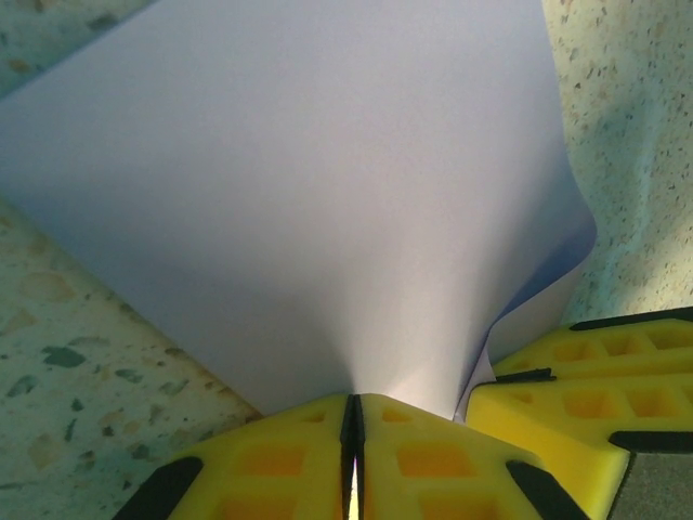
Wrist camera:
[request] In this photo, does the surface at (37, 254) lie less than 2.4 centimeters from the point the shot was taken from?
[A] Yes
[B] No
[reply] B
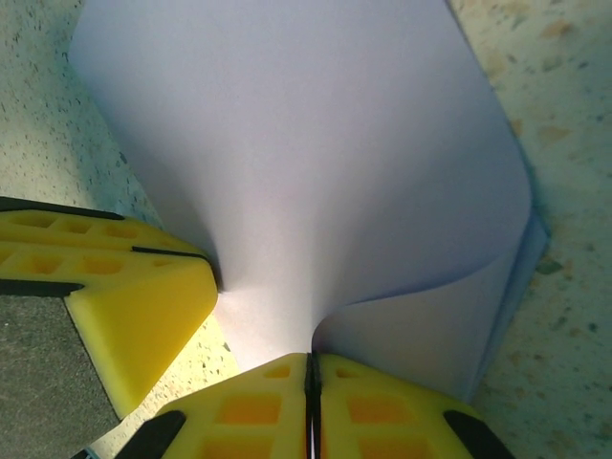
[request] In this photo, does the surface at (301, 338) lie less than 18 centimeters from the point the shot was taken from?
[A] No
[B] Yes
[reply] B
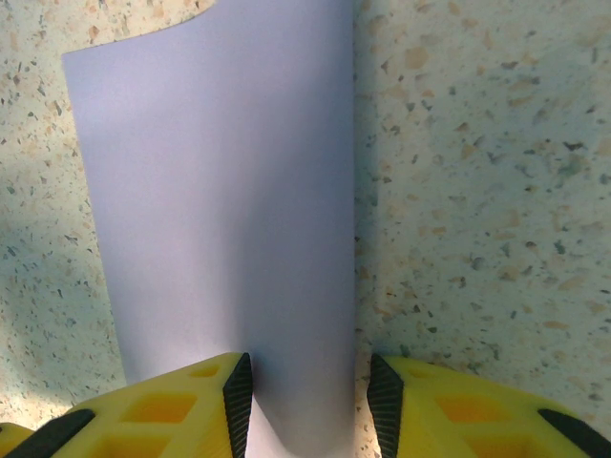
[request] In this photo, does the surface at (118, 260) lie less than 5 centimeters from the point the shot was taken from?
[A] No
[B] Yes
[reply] A
